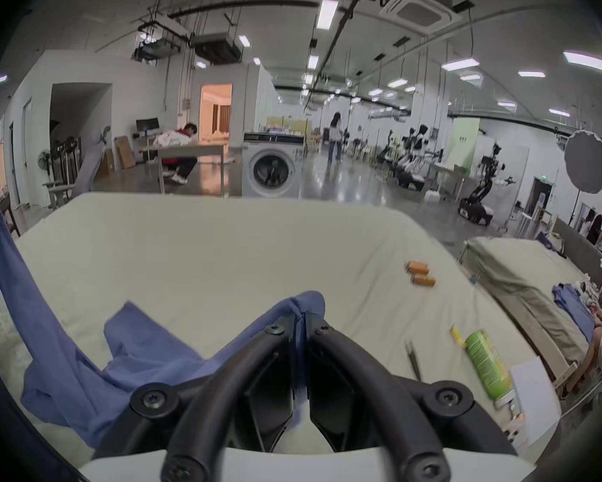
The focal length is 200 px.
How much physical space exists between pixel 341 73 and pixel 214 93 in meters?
4.816

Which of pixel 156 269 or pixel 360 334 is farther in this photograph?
pixel 156 269

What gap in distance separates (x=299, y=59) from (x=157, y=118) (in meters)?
5.537

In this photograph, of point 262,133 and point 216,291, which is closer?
point 216,291

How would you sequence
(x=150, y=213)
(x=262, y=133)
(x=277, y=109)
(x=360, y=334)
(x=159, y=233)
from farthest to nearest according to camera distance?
(x=277, y=109), (x=262, y=133), (x=150, y=213), (x=159, y=233), (x=360, y=334)

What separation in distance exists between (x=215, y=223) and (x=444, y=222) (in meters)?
3.151

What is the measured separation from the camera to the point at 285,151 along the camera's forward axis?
1782 millimetres

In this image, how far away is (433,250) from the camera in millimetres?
656

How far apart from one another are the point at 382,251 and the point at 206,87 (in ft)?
25.237

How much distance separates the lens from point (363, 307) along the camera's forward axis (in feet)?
1.351

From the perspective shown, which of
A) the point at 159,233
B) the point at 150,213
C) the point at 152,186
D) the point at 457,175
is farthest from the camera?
the point at 457,175

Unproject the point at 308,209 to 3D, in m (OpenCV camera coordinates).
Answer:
(0.032, -0.133, 0.854)

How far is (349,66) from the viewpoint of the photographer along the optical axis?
572.9 cm

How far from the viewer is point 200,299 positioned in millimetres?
381

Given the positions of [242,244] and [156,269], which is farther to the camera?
[242,244]

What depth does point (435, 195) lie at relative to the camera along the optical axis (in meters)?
3.504

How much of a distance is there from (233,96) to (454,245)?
698.1cm

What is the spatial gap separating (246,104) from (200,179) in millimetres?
3905

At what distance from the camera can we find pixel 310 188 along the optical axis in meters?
3.228

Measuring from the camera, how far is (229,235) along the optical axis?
609 millimetres

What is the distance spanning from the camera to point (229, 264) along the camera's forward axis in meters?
0.493

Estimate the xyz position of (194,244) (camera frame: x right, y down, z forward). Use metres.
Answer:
(-0.312, 0.014, 0.545)

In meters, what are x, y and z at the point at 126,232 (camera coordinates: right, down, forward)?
(-0.617, -0.020, 0.543)
